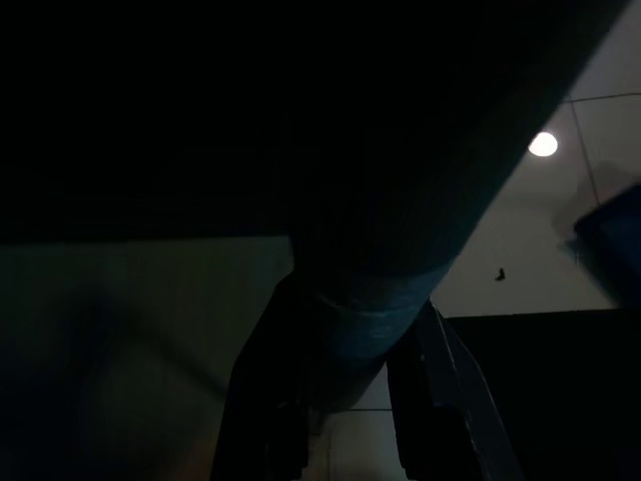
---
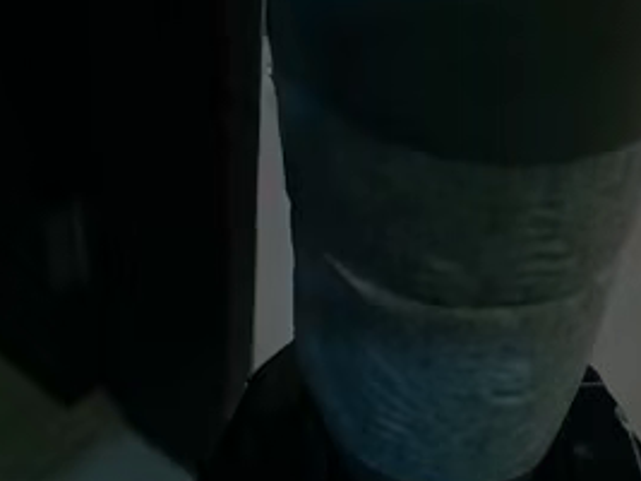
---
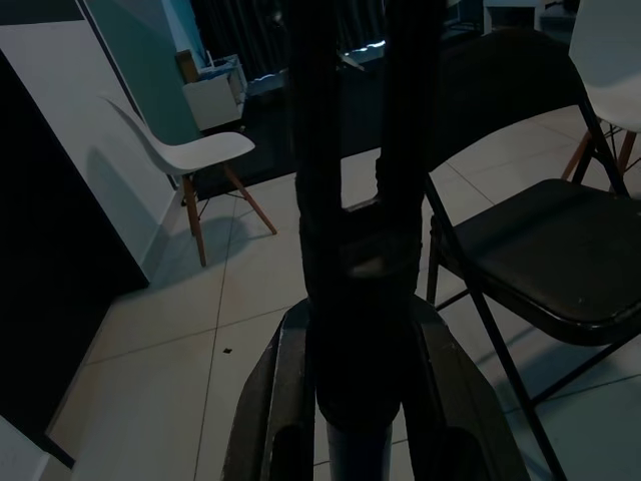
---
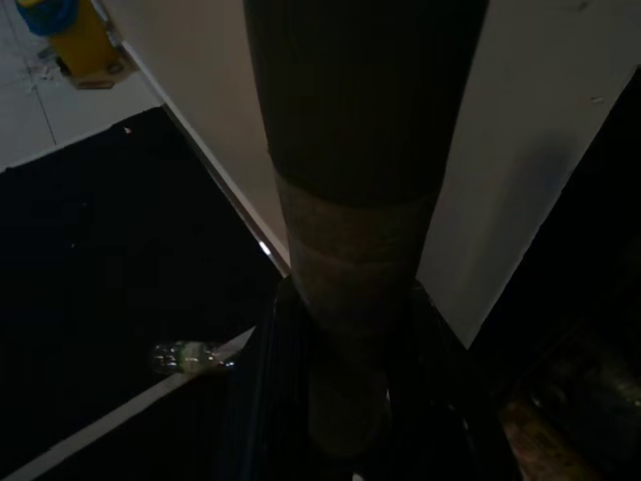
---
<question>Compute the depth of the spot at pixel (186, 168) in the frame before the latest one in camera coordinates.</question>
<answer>Approximately 135.7 cm.</answer>
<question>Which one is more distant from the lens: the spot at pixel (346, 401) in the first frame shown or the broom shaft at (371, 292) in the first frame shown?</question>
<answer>The spot at pixel (346, 401) in the first frame shown is further away.</answer>
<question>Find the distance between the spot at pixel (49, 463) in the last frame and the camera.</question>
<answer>Somewhere near 60.9 cm.</answer>
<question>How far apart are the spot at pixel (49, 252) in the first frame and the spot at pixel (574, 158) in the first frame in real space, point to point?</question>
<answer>About 106.7 cm, straight-line.</answer>
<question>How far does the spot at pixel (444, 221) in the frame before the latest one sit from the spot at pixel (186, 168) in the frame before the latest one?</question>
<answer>~97.8 cm</answer>
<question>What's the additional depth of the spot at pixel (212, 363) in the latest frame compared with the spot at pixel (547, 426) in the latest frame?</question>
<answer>The spot at pixel (212, 363) in the latest frame is 10.5 cm farther back.</answer>
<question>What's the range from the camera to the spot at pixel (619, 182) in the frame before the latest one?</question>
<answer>Roughly 79.0 cm from the viewpoint.</answer>
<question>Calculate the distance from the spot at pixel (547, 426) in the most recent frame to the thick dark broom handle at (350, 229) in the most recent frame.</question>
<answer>63.9 cm or so.</answer>
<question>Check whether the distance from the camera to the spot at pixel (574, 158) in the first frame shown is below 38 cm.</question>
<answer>no</answer>
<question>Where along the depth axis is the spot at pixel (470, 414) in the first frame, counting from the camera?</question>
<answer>The depth is 6.4 cm.</answer>
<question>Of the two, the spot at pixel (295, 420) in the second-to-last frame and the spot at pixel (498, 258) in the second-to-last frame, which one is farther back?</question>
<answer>The spot at pixel (498, 258) in the second-to-last frame is farther.</answer>
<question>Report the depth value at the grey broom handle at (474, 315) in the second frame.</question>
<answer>It's about 6.0 cm away.</answer>
